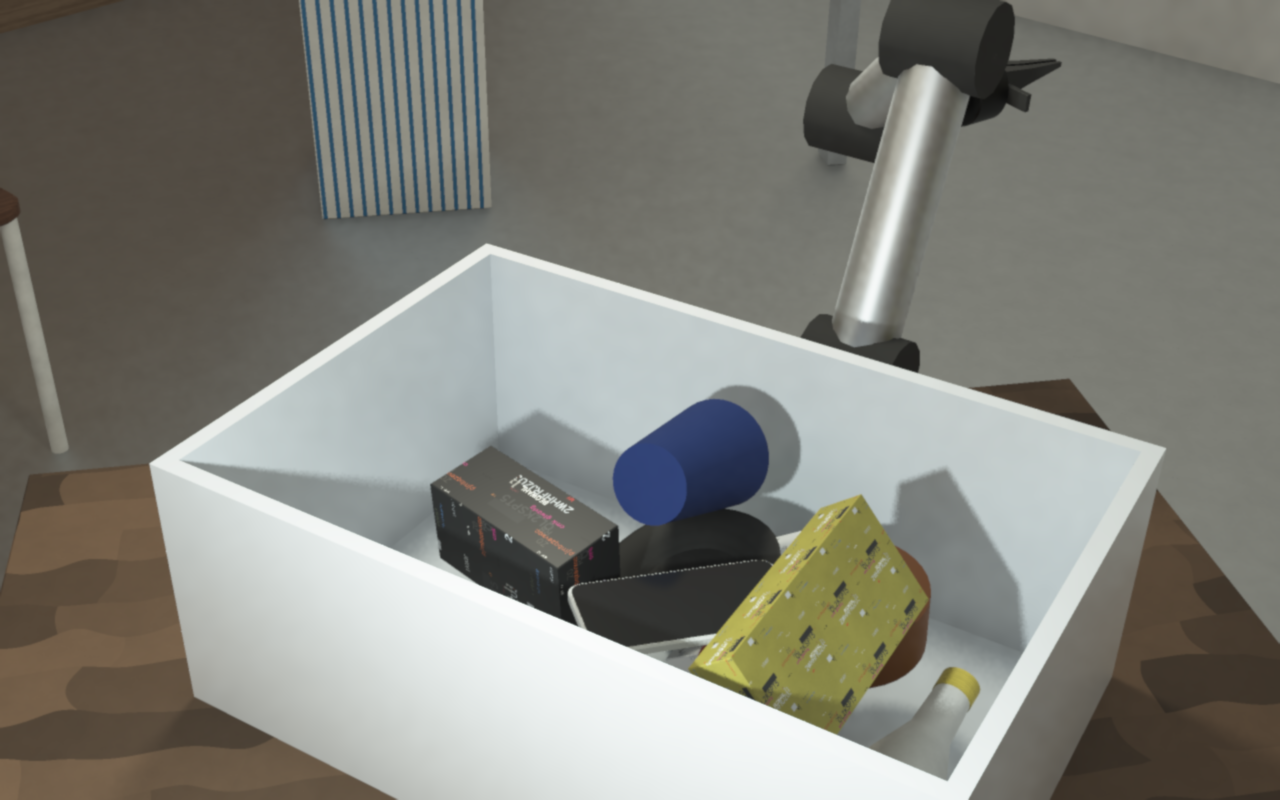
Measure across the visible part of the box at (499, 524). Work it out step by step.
Physical size ≈ 14.1 cm
Opposite edges: (433, 483), (590, 581)
Size in pixels = √((590 − 433)² + (581 − 483)²) = 185 px
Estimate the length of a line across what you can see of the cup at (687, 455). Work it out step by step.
Physical size ≈ 7.6 cm
Opposite edges: (677, 415), (702, 513)
Size in pixels = √((702 − 677)² + (513 − 415)²) = 101 px
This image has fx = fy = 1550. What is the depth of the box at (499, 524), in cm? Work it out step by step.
Depth = focal length × physical size ÷ size in pixels = 1550 × 14.1 ÷ 185 = 118.1 cm
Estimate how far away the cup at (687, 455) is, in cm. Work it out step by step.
Depth = focal length × physical size ÷ size in pixels = 1550 × 7.6 ÷ 101 = 116.6 cm
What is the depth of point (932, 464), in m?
1.212
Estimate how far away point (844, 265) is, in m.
3.233
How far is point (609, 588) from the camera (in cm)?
106.3
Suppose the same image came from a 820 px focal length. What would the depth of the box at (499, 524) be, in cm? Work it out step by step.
Depth = focal length × physical size ÷ size in pixels = 820 × 14.1 ÷ 185 = 62.5 cm
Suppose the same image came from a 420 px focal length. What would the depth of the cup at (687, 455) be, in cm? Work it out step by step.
Depth = focal length × physical size ÷ size in pixels = 420 × 7.6 ÷ 101 = 31.6 cm
